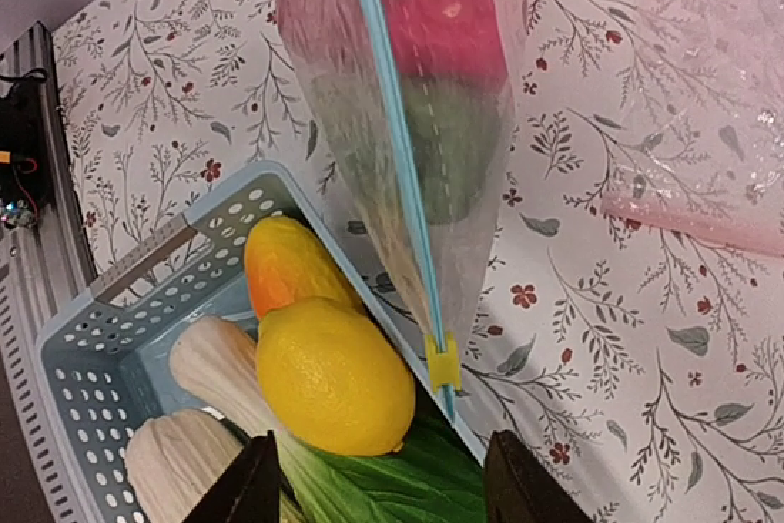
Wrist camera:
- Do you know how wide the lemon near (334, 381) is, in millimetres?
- 70 millimetres
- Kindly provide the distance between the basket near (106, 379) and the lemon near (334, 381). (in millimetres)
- 214 millimetres
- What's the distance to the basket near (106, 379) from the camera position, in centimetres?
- 30 centimetres
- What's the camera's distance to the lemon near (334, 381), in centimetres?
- 20 centimetres
